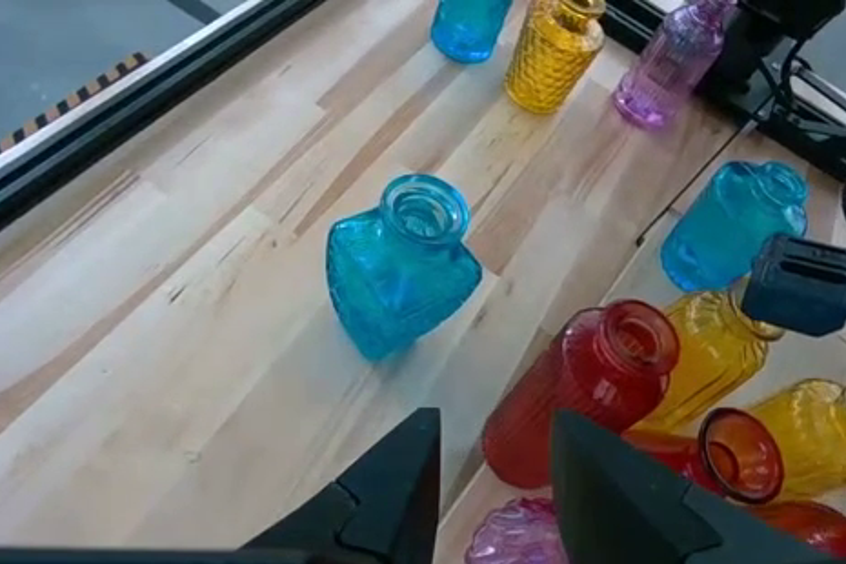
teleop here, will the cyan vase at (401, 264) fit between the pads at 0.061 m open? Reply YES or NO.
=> NO
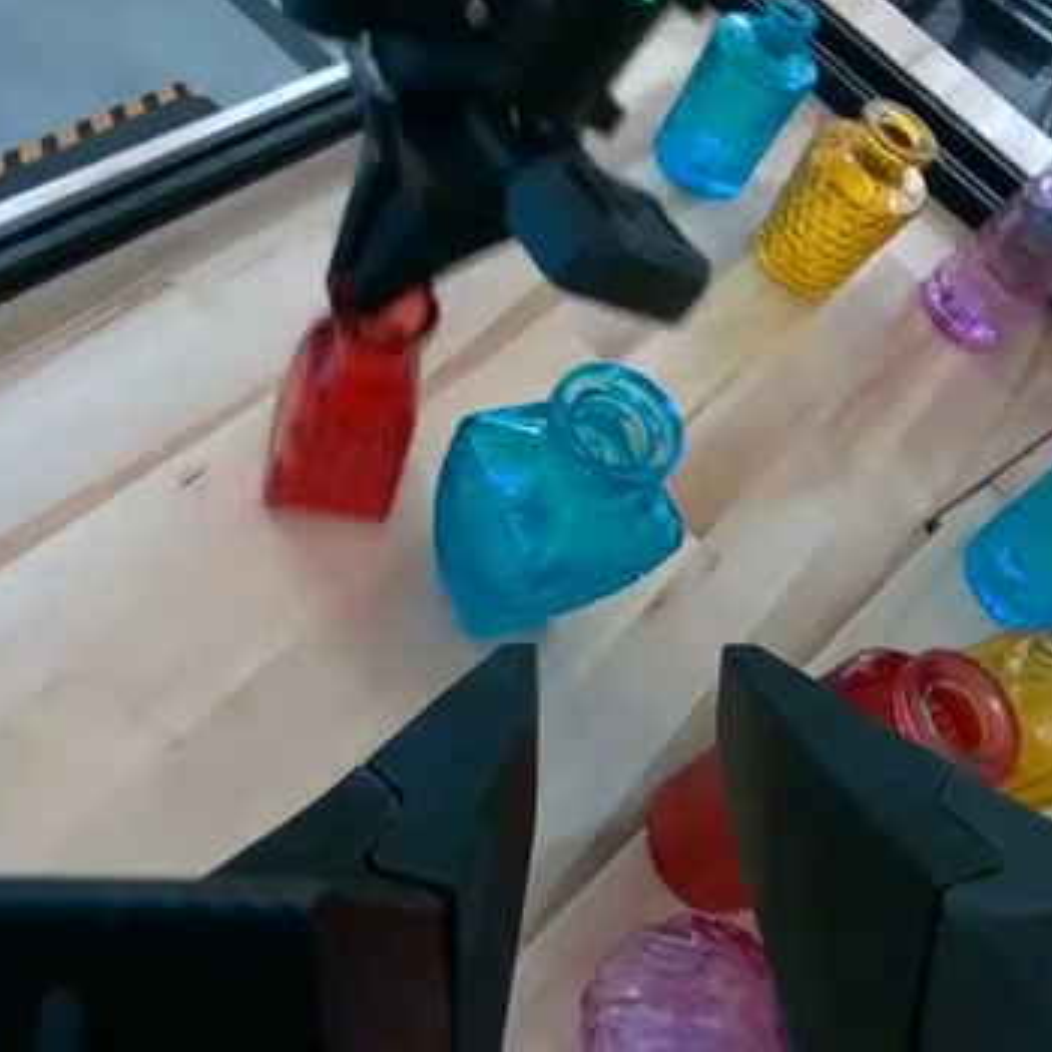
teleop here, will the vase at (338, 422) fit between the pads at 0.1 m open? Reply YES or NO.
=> YES
